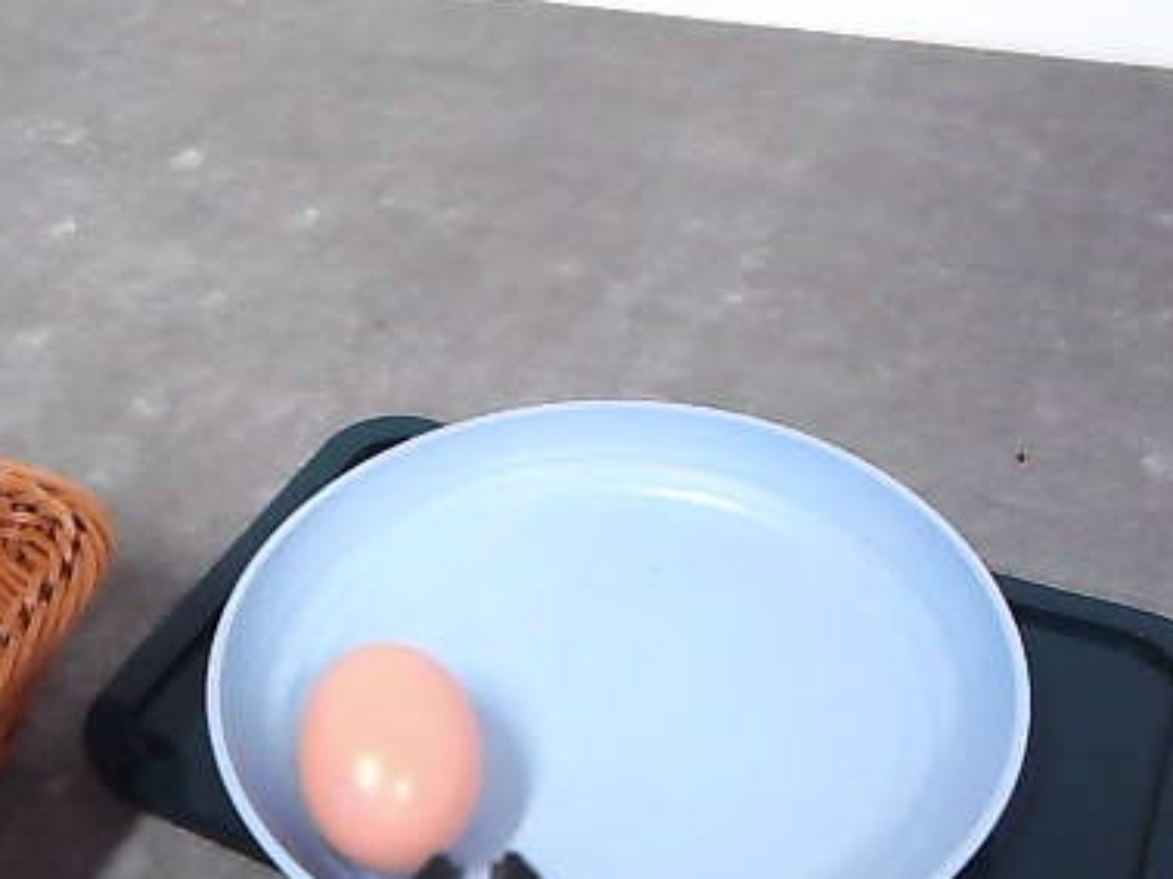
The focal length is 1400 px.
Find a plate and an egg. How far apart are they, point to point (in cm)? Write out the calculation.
Plate: pixel (743, 672), depth ≈ 36.8 cm
Egg: pixel (392, 750), depth ≈ 31.1 cm
Gap in the image plane ≈ 9.0 cm
Depth gap = 36.8 - 31.1 = 5.7 cm
Straight-line distance = √(gap in the image plane² + depth gap²) = √(9.0² + 5.7²) = 10.7 cm
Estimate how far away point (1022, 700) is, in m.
0.33
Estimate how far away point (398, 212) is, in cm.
57.6
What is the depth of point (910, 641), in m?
0.36
